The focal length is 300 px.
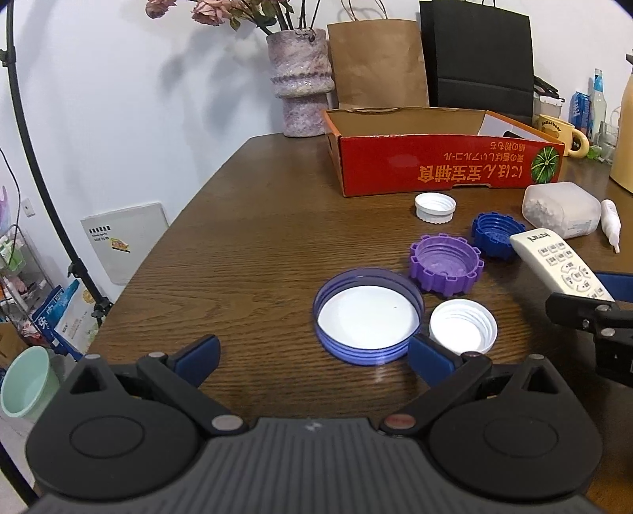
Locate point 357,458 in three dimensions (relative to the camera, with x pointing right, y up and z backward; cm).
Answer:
(0.8, -3.8, -4.8)

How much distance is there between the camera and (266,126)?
0.67 meters

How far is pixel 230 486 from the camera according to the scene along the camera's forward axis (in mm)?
39

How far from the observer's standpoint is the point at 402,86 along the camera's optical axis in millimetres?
526

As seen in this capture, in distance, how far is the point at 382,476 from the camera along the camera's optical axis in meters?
0.04

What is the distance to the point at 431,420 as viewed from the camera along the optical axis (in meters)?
0.06

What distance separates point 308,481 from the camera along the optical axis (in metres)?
0.04

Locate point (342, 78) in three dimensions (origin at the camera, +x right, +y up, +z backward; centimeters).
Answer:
(5.8, 40.4, -55.2)

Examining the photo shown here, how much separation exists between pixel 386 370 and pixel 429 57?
64.8 centimetres

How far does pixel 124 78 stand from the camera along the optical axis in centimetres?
57.0

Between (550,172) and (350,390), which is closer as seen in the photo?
(350,390)

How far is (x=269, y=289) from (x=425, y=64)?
63.7cm

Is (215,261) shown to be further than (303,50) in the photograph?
No

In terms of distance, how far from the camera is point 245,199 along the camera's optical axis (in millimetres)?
348

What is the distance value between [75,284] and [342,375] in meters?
1.41

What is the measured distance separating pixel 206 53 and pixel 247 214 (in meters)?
0.55

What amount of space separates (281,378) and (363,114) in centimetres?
45.4

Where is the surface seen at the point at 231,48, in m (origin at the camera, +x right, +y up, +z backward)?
(-0.200, 0.516, -0.547)

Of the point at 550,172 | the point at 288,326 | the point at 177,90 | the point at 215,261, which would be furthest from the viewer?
the point at 177,90

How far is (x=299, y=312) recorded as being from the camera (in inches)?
7.60

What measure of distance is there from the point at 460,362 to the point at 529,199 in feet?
0.79

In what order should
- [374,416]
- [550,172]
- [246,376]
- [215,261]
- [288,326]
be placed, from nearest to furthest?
[374,416], [246,376], [288,326], [215,261], [550,172]

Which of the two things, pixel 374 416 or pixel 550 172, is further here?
pixel 550 172
